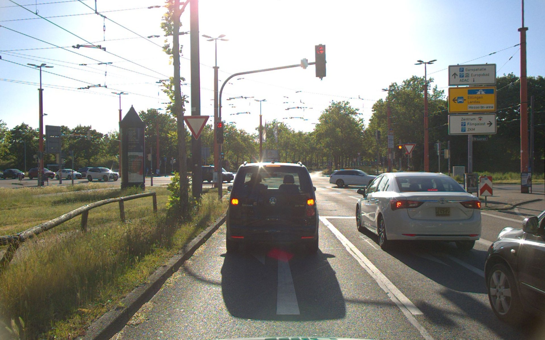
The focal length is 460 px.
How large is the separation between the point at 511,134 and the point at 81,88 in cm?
6002

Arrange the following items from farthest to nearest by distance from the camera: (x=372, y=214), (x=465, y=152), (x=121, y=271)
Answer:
(x=465, y=152) > (x=372, y=214) > (x=121, y=271)

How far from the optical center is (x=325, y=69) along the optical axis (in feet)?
55.2

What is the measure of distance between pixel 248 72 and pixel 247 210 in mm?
10624

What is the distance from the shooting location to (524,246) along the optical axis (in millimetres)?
4395

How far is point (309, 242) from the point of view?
843 centimetres

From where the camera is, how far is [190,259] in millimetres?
7623

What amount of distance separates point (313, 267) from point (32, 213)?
34.1ft

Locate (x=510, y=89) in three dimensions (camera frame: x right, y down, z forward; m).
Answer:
(32.99, -10.52, 64.71)

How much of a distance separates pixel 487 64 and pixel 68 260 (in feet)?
71.2

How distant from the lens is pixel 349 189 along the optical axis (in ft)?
117

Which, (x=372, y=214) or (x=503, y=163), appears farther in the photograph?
(x=503, y=163)

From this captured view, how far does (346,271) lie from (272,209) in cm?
172

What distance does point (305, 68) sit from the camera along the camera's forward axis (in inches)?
672

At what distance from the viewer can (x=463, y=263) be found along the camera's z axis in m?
7.74

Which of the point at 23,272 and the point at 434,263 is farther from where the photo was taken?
the point at 434,263

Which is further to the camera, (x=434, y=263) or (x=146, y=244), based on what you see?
(x=146, y=244)

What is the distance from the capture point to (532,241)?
440 centimetres

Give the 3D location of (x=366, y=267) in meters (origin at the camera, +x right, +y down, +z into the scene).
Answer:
(1.38, 1.48, 7.10)

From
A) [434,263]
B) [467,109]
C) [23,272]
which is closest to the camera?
[23,272]

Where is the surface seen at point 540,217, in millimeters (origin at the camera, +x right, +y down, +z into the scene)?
(2352, 428, 4091)

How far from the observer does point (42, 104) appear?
5018 cm

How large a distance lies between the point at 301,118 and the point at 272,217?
2897 centimetres
